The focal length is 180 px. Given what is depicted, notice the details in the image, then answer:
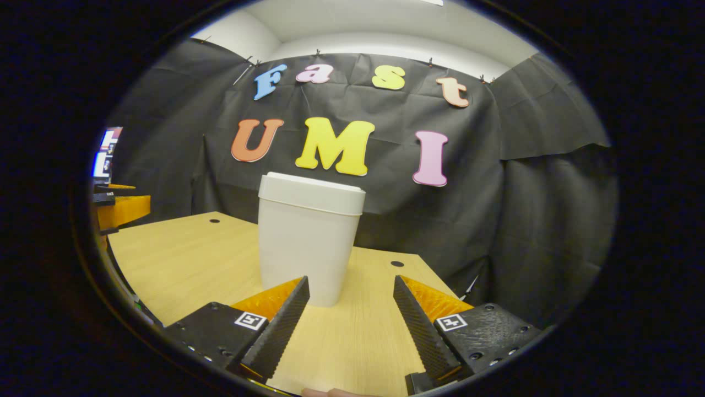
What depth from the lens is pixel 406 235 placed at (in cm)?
79.9

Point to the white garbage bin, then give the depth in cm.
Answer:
[307, 242], 29.9 cm

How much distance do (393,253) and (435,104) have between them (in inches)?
35.98

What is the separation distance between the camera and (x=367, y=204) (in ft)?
2.593

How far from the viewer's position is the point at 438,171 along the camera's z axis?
2.380ft

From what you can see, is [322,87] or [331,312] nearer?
[331,312]

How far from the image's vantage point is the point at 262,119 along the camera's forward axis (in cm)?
80.1

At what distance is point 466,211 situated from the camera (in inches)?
29.12

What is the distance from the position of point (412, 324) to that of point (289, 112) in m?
1.057

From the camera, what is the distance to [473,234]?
0.738 metres

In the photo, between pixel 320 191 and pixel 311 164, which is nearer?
pixel 320 191

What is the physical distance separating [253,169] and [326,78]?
2.454 ft

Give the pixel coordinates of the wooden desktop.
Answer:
[181,259]

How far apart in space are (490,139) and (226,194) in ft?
4.971

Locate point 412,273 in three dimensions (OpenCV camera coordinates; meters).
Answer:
(0.213, 0.287, 0.578)

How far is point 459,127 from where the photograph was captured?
70.0 centimetres

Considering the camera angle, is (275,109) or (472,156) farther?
(275,109)

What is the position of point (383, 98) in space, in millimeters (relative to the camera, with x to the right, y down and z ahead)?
(155, -647, 775)

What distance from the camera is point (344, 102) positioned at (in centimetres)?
78.6
